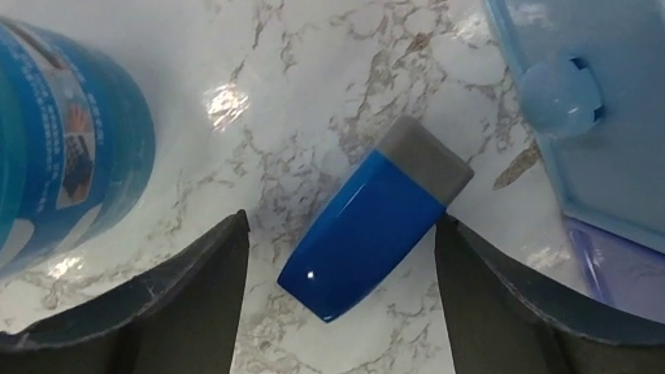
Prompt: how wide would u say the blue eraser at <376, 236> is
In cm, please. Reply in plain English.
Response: From the image, the width of the blue eraser at <376, 236> is estimated at 2.3 cm.

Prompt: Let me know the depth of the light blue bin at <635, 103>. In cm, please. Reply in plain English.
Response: The distance between the lens and the light blue bin at <635, 103> is 9.5 cm.

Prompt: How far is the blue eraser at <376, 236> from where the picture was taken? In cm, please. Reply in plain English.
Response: Measured from the camera, the blue eraser at <376, 236> is 12.6 cm away.

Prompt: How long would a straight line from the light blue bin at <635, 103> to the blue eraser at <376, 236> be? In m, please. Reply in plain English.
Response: The distance of the light blue bin at <635, 103> from the blue eraser at <376, 236> is about 0.064 m.

